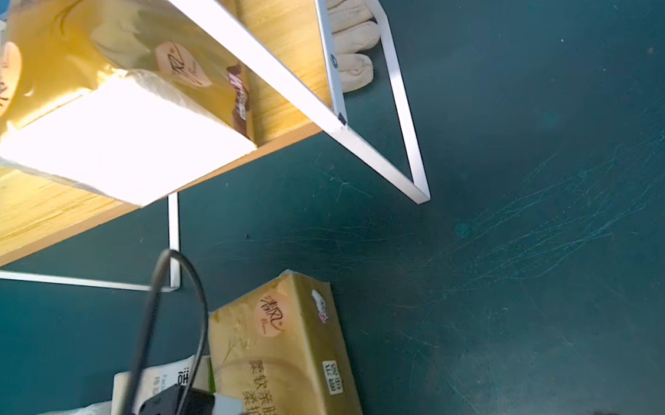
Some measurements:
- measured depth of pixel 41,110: 19.8 cm.
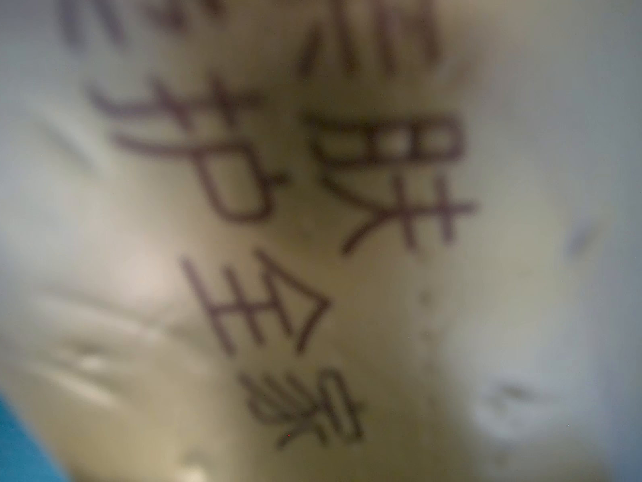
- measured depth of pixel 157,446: 6.3 cm.
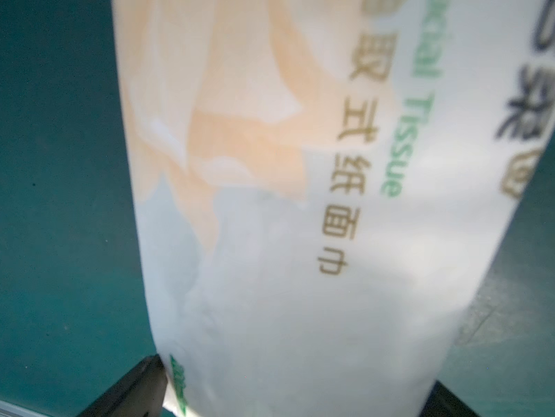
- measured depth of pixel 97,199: 12.6 cm.
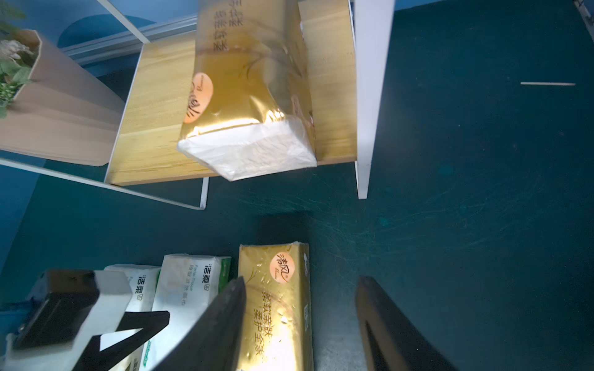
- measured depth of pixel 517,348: 24.1 cm.
